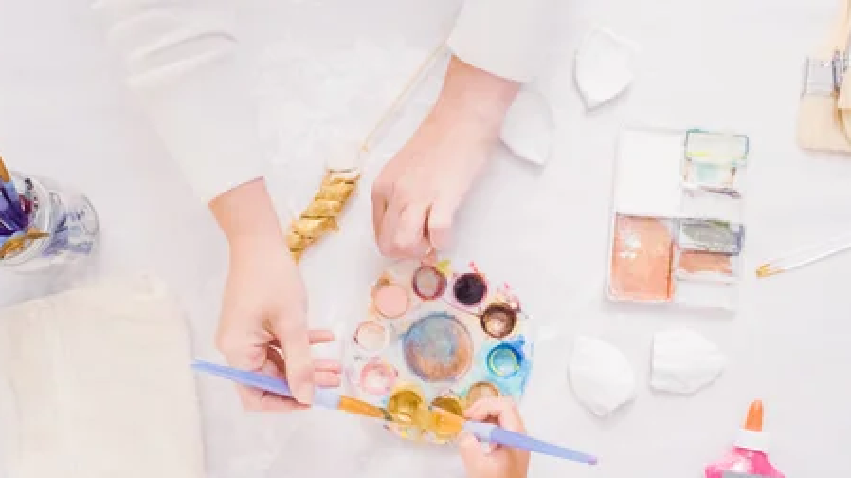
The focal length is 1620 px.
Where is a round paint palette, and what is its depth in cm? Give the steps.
Location: (438, 342)
Edge pixels: (345, 365), (527, 321)
Size in the image = √((527 − 345)² + (365 − 321)²) = 187 px
Actual size ≈ 16.9 cm
Distance from the camera = focal length × actual size ÷ size in the image = 1620 × 16.9 ÷ 187 = 146.4 cm
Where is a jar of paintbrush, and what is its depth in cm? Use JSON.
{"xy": [6, 213], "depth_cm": 132.3}
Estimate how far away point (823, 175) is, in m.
1.464
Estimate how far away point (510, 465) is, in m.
1.387
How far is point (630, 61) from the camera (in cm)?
146.4
